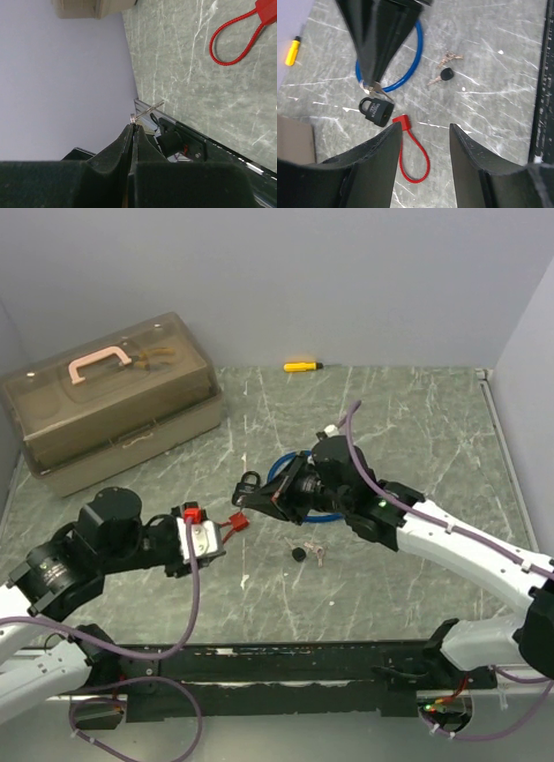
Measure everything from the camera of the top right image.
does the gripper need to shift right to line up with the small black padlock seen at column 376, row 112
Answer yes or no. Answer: No
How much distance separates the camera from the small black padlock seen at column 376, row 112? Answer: About 16.1 inches
